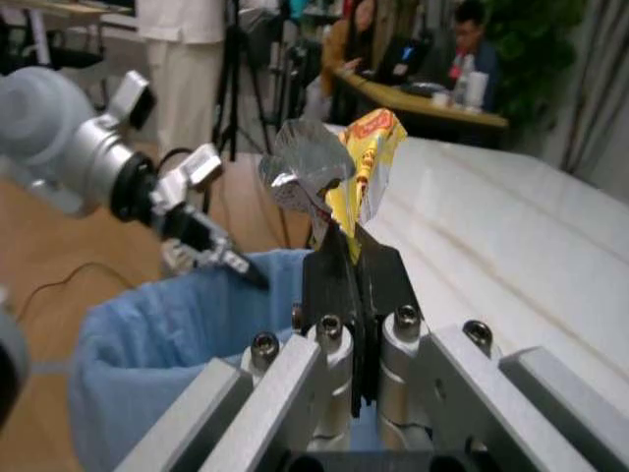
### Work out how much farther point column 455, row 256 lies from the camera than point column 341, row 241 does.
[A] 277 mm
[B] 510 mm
A

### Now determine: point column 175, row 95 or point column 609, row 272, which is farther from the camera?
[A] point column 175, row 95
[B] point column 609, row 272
A

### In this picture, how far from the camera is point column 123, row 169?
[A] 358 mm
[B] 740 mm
A

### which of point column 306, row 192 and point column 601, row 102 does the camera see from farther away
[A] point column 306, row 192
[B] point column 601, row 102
B

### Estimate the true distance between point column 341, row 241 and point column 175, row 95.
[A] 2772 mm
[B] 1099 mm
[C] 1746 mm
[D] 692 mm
B

